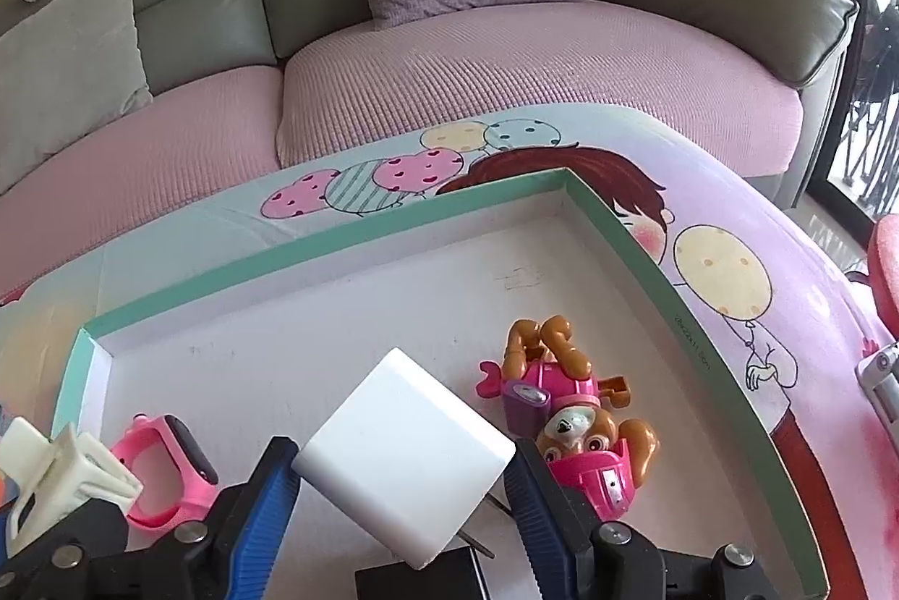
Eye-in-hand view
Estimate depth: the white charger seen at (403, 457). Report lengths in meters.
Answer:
0.10m
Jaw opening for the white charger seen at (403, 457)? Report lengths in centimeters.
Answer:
4cm
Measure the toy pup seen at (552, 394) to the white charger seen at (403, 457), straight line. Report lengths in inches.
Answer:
3in
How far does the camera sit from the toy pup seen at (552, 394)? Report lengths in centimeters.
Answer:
14cm
